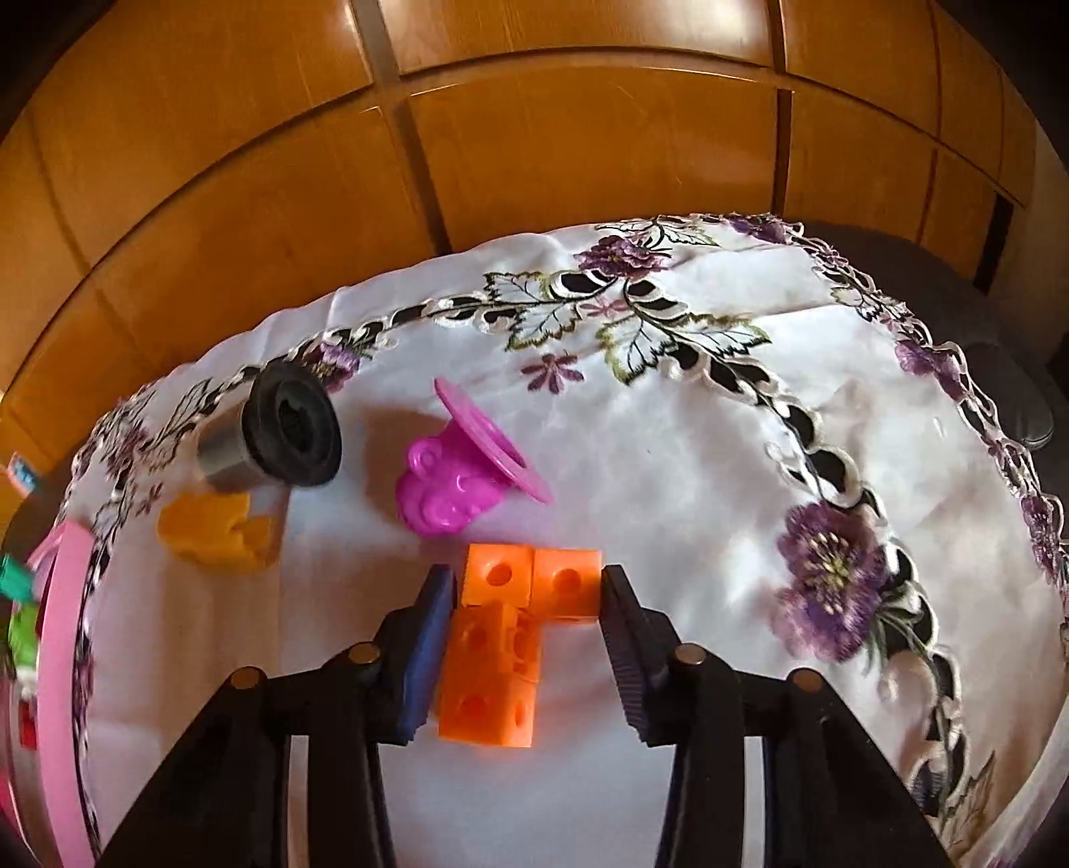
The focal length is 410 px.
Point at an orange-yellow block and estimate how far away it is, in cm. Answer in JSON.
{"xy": [566, 579], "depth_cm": 11.3}
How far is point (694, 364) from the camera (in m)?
0.180
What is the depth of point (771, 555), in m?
0.121
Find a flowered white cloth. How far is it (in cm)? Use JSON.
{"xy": [800, 477], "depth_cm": 13.5}
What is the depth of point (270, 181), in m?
0.243
